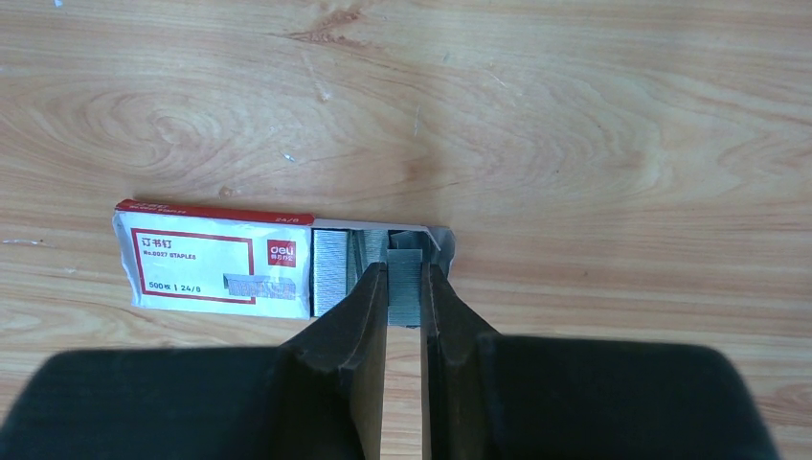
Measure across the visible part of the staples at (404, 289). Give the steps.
Physical size: about 2.9 cm
Edges: (404, 249), (404, 327)
Size in pixels = 327 - 249 = 78 px
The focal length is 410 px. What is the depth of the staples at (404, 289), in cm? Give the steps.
Depth = focal length * physical size / size in pixels = 410 * 2.9 / 78 = 15.2 cm
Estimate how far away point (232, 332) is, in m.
0.171
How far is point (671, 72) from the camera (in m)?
0.132
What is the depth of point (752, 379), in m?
0.179
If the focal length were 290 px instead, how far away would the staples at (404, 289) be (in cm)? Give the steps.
Depth = focal length * physical size / size in pixels = 290 * 2.9 / 78 = 10.8 cm
